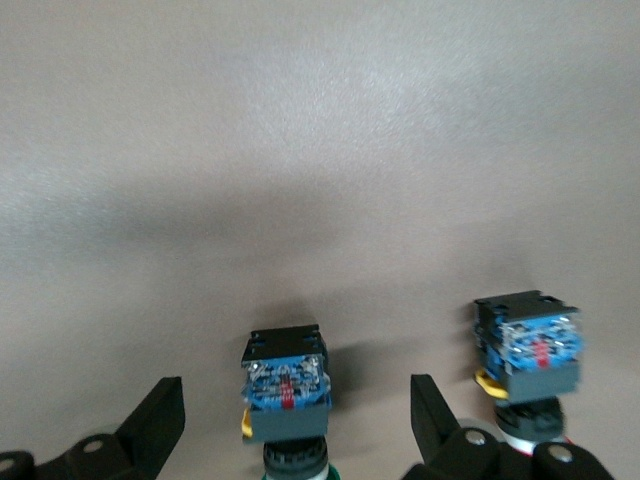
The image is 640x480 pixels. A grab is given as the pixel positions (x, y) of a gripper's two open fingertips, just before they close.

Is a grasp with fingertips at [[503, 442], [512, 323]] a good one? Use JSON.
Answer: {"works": false, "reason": "finger_hits_object"}

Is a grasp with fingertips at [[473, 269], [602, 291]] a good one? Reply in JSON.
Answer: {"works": false, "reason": "slips"}

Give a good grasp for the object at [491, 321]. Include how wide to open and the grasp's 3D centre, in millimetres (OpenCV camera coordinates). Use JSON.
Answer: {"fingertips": [[430, 371], [589, 346]], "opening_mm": 79, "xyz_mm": [90, 56, 183]}

